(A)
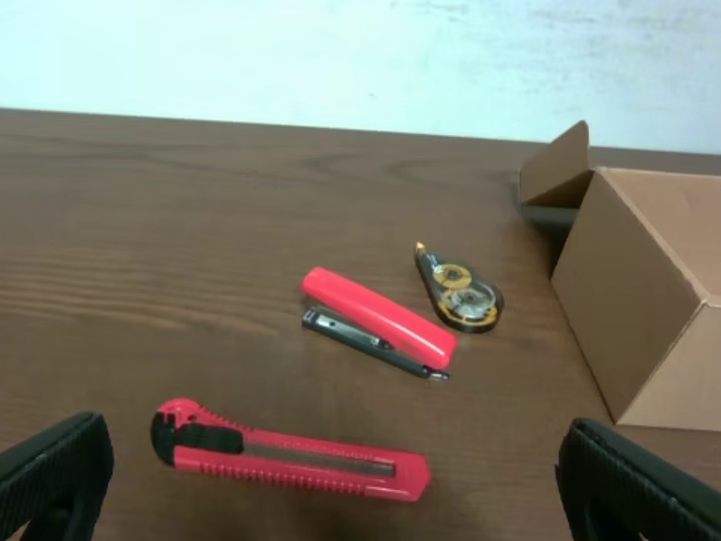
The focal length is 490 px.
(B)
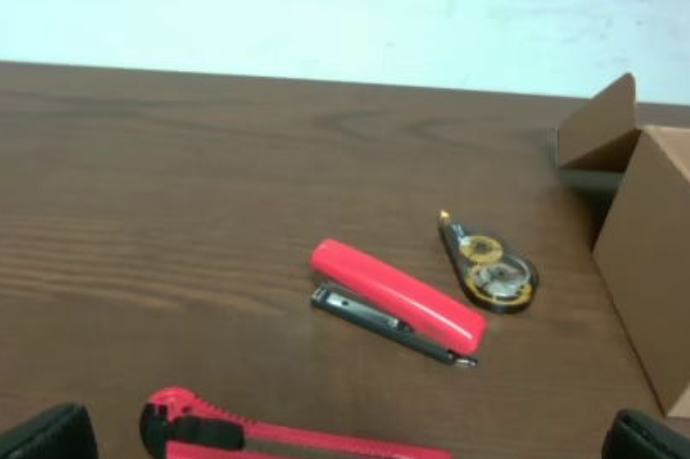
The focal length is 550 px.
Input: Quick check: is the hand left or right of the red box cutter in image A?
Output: Right
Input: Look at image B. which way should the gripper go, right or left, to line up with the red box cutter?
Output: Left
